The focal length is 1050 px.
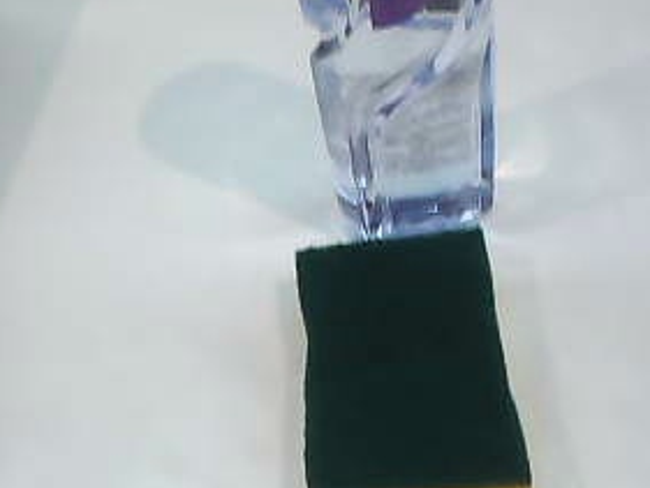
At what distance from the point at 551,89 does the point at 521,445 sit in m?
0.188

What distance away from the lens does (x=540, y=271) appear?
404 millimetres

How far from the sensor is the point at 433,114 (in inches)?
13.96

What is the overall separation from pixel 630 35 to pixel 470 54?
0.161m

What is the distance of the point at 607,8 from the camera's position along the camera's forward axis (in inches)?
19.28

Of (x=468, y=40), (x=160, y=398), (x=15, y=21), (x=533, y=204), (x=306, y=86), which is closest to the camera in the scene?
(x=468, y=40)

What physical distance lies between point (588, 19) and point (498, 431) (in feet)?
0.753

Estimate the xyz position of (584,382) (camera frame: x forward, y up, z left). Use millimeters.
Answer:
(372, -48, -89)

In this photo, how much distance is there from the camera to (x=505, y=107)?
46.0cm

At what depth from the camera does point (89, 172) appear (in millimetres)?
470

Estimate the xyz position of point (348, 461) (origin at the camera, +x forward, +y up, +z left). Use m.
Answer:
(0.334, -0.069, -0.007)

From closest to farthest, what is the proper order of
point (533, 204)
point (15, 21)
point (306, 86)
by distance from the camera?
point (533, 204), point (306, 86), point (15, 21)

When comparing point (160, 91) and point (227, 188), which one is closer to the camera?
point (227, 188)

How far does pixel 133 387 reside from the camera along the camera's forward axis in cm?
39.5

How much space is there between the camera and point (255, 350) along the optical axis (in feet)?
1.304

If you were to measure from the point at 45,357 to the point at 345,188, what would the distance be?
0.446 ft

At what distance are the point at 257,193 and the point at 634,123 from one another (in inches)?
6.17

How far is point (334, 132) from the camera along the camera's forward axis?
378 mm

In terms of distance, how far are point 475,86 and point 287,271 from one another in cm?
11.0

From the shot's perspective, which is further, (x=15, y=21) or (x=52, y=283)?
(x=15, y=21)

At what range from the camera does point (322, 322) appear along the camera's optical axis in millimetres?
367

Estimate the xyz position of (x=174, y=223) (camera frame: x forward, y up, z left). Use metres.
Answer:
(0.444, 0.009, 0.064)
